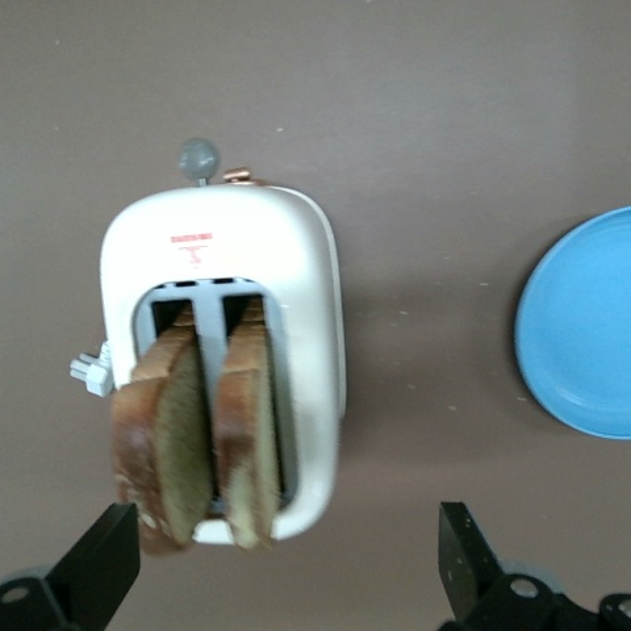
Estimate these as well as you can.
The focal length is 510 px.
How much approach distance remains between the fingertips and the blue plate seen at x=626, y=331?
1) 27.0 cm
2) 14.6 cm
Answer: 1
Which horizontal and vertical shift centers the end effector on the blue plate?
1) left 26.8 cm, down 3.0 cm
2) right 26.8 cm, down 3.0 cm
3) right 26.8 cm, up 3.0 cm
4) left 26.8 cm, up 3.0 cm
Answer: 3
